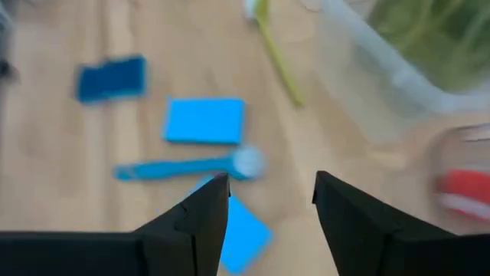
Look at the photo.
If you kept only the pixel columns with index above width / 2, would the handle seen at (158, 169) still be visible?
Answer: no
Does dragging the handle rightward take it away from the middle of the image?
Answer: no
